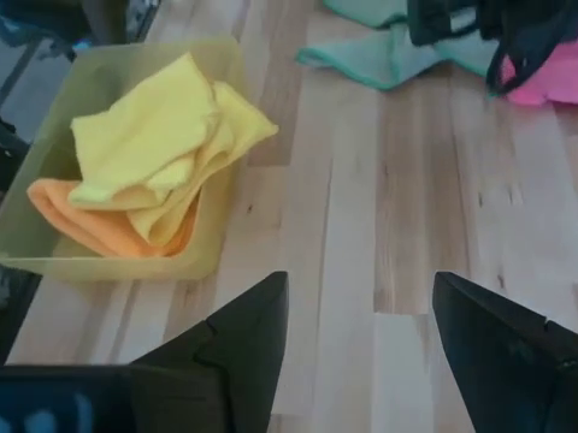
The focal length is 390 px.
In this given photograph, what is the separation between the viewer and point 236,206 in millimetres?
390

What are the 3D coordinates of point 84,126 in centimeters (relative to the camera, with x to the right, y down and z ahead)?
(-20.3, -9.0, 41.1)

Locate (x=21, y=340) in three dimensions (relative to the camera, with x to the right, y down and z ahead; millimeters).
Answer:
(-238, 111, 369)

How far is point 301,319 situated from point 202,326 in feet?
0.844

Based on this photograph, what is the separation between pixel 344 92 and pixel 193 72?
0.545ft

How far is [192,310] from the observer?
34.6 centimetres

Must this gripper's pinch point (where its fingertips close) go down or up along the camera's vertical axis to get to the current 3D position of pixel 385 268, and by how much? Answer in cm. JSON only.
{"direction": "down", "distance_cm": 2.5}

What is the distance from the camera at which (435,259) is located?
319mm

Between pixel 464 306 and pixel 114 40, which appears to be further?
pixel 114 40

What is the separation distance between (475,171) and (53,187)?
1.261ft

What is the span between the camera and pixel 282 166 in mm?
401

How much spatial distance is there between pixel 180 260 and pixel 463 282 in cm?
25.2

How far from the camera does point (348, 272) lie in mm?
331

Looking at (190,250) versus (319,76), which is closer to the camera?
(190,250)

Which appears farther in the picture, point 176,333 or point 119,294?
point 119,294

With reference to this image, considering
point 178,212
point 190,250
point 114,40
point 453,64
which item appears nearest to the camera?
point 190,250

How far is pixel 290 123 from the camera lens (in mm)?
429

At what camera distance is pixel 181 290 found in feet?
1.175

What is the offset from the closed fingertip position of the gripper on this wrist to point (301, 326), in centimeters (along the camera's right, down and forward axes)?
(-1.0, 7.0, 21.0)

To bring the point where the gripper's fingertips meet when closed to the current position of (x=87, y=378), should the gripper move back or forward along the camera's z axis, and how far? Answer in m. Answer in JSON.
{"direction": "back", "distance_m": 0.071}

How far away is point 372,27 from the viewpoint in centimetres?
47.4

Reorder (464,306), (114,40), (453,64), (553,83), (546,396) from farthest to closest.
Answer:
(114,40) → (453,64) → (553,83) → (464,306) → (546,396)

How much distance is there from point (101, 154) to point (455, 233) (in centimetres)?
32.6

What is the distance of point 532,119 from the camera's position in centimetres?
36.4

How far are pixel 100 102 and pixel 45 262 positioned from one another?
21.3 cm

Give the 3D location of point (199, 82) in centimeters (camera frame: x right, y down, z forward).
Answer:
(-7.8, -11.8, 35.3)

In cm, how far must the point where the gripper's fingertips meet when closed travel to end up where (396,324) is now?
21.5
